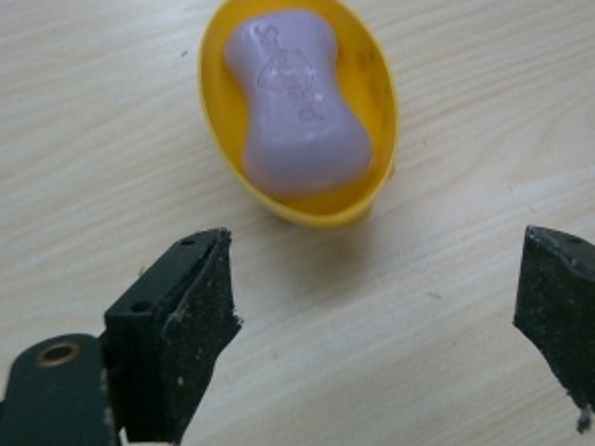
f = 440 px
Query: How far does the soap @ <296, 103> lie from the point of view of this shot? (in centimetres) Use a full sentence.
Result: In camera coordinates, the soap @ <296, 103> has a depth of 17 cm.
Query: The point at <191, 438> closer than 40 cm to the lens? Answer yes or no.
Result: yes
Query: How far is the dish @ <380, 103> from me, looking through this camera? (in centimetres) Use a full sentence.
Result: The dish @ <380, 103> lies at roughly 18 cm from the camera.
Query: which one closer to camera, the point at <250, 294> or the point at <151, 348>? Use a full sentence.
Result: Measured from the camera, the closer of the point at <250, 294> and the point at <151, 348> is the point at <151, 348>.
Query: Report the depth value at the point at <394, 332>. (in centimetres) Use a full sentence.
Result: From where the picture was taken, the point at <394, 332> is about 18 cm away.
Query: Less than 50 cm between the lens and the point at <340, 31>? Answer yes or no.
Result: yes
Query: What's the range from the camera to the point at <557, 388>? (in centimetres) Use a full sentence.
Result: Along the camera's viewing axis, the point at <557, 388> is 17 cm out.
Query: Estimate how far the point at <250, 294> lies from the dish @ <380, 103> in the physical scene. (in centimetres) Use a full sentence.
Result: The distance of the dish @ <380, 103> from the point at <250, 294> is about 10 cm.
